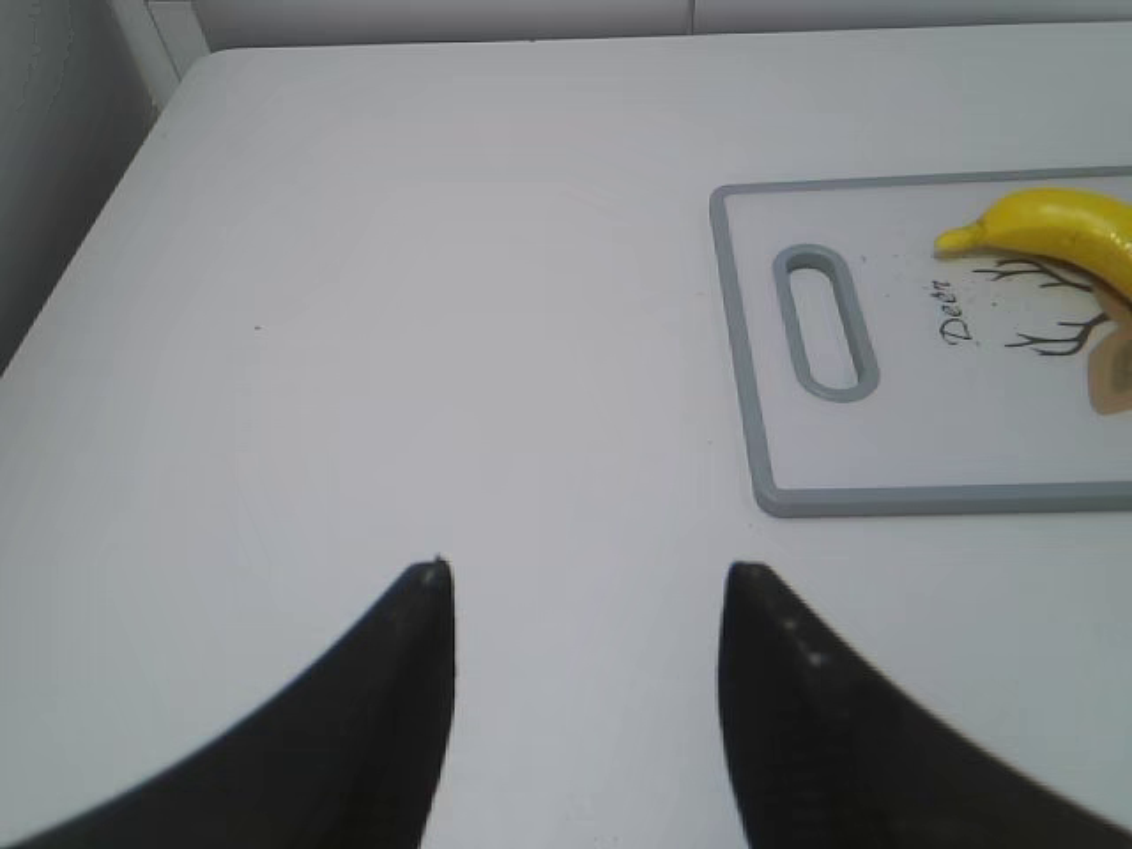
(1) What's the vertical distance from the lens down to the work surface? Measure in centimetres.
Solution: The camera is at 32.6 cm.
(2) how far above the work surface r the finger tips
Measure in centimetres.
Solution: The tips are 21.3 cm up.
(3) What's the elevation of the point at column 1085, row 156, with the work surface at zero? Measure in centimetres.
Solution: It's 0.0 cm up.
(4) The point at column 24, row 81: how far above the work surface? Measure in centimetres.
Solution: It's 5.0 cm up.
